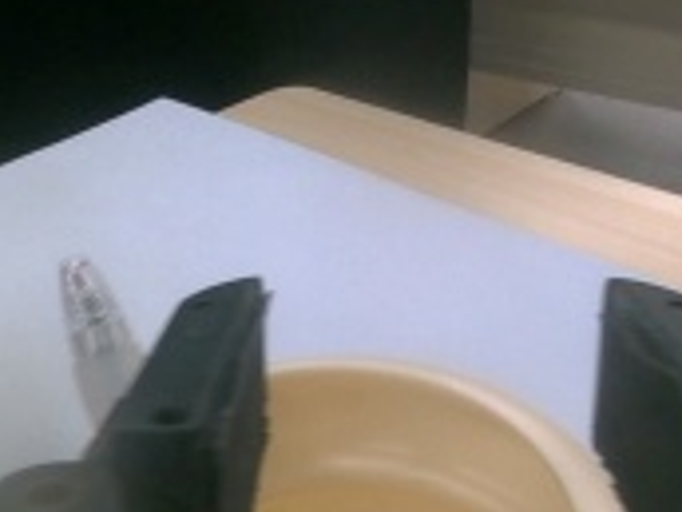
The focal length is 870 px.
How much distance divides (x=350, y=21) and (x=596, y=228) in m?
0.716

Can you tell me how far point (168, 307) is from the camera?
1.145ft

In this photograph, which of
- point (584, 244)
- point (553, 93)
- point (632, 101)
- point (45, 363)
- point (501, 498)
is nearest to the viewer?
point (501, 498)

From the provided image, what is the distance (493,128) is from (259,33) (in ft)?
2.936

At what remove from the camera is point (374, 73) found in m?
1.125

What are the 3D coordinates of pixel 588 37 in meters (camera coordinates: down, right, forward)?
(-0.379, 0.433, 1.509)

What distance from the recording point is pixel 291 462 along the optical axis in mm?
158

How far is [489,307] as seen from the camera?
32.3 cm

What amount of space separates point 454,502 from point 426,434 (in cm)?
1.4

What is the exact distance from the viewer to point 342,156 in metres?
0.497

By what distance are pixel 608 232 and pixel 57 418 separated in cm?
25.3

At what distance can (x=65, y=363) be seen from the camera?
0.326 meters

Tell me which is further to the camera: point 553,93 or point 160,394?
point 553,93

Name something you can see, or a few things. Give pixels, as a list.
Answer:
- pen (97, 331)

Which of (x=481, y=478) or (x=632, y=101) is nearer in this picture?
(x=481, y=478)

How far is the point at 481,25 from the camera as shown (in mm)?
1663

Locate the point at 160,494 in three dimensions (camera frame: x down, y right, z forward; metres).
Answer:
(0.020, -0.015, 0.071)

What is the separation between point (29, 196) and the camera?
1.490ft
